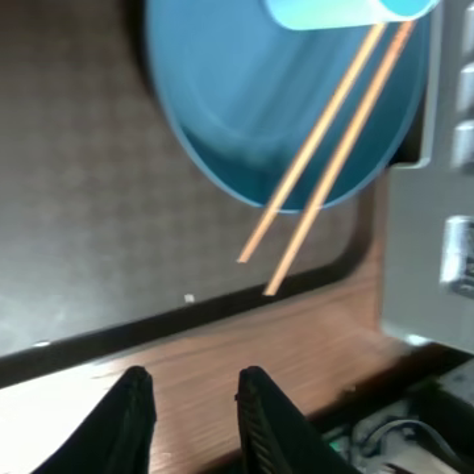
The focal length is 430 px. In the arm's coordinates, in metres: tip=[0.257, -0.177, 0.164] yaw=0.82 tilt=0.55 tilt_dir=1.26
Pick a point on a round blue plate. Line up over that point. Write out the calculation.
Round blue plate: at (246, 74)
Spot straight below the gripper: (43, 235)
Offset right in the picture ≈ 0.133 m
Offset up in the picture ≈ 0.094 m
Picture right, in the arm's axes = (cos(yaw), sin(yaw)) = (cos(0.82), sin(0.82)) = (0.682, 0.731)
Picture up, in the arm's axes = (-sin(yaw), cos(yaw)) = (-0.731, 0.682)
Move = offset right * picture right + offset up * picture up = 0.133 * (0.682, 0.731) + 0.094 * (-0.731, 0.682) = (0.022, 0.161) m
New position = tip + move = (0.257, -0.177) + (0.022, 0.161) = (0.279, -0.016) m
Length of the move = sqrt(0.022^2 + 0.161^2) = 0.162 m
Lined up already (within 0.02 m)? 0.162 >= 0.02, so no
